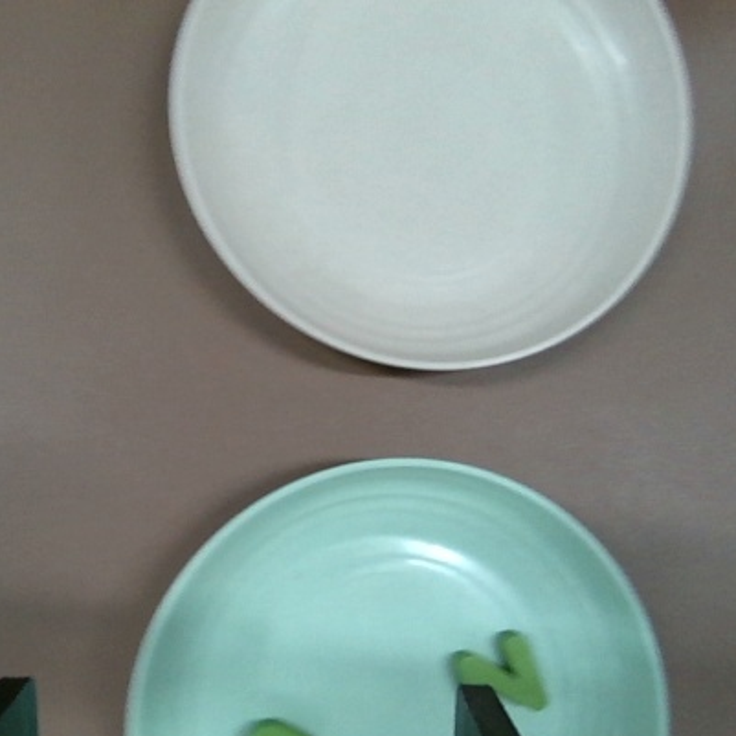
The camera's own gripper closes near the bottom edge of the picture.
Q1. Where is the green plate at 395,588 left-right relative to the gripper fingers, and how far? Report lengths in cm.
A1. Close to 5.1 cm right.

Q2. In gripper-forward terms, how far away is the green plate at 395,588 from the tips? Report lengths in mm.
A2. Approximately 114 mm.

